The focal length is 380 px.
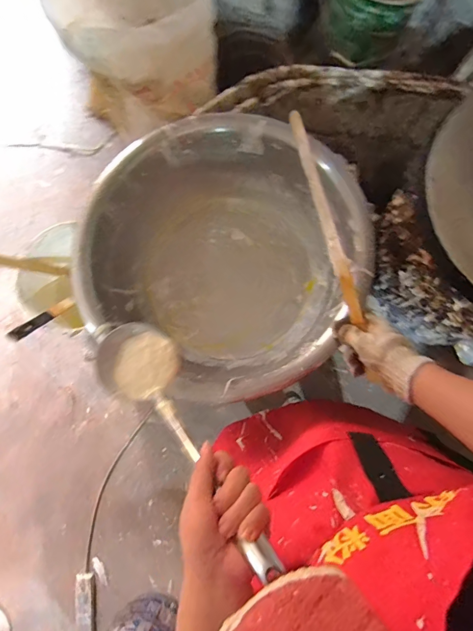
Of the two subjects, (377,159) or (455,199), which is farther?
(377,159)

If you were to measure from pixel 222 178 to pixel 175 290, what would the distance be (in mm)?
254

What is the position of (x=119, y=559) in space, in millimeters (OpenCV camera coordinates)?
(-412, 860, 1340)

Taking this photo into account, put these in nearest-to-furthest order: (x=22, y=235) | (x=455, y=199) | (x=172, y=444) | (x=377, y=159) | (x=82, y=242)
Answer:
(x=455, y=199)
(x=82, y=242)
(x=377, y=159)
(x=172, y=444)
(x=22, y=235)

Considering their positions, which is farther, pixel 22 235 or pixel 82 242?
pixel 22 235

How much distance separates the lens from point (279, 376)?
0.598m

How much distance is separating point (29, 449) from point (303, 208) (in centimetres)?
135.0

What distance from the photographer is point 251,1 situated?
136.5 centimetres

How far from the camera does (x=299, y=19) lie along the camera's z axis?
1421mm

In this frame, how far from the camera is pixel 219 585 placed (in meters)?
0.295

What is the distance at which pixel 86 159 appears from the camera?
161.7 centimetres

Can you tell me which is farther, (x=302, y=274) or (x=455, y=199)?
(x=302, y=274)

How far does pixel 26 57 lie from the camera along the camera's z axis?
69.77 inches

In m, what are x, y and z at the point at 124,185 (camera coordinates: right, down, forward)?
(-0.214, -0.248, 0.725)

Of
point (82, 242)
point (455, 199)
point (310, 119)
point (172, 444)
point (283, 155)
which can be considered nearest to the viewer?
point (455, 199)

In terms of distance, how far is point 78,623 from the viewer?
1.251 meters

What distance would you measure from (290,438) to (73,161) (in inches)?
59.61

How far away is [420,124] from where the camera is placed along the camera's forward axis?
86.3 centimetres

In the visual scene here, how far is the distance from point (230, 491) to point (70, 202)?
159.8 cm

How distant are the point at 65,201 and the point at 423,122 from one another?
4.522 feet

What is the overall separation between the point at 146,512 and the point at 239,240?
1.089 meters

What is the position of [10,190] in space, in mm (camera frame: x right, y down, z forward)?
(-985, -544, 1654)

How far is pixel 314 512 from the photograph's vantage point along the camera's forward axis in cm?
40.1
